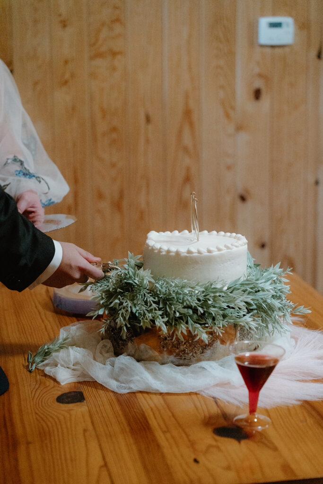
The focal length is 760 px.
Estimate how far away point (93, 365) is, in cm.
140.8
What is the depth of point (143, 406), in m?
1.309
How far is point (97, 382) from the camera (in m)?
1.396
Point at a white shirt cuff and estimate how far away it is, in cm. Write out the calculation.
Position in the image: (50, 266)
Edge pixels: (33, 288), (61, 245)
Size in the image = sqrt((61 - 33)^2 + (288 - 245)^2) = 51 px
Actual size: about 9.9 cm
Distance = focal length * actual size / size in the image = 760 * 9.9 / 51 = 147.5 cm
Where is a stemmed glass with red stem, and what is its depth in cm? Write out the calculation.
Position in the image: (255, 375)
Edge pixels: (252, 428), (257, 341)
Size in the image = sqrt((257 - 252)^2 + (428 - 341)^2) = 87 px
Actual size: about 14.3 cm
Distance = focal length * actual size / size in the image = 760 * 14.3 / 87 = 124.9 cm
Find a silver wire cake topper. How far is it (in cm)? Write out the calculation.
Position in the image: (195, 215)
Edge pixels: (193, 192), (197, 240)
Size in the image = sqrt((197 - 193)^2 + (240 - 192)^2) = 48 px
Actual size: about 9.9 cm
Distance = focal length * actual size / size in the image = 760 * 9.9 / 48 = 156.8 cm
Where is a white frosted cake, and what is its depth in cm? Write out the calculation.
Position in the image: (196, 255)
Edge pixels: (143, 254), (246, 257)
Size in the image = sqrt((246 - 143)^2 + (257 - 254)^2) = 103 px
Actual size: about 19.6 cm
Distance = focal length * actual size / size in the image = 760 * 19.6 / 103 = 144.6 cm
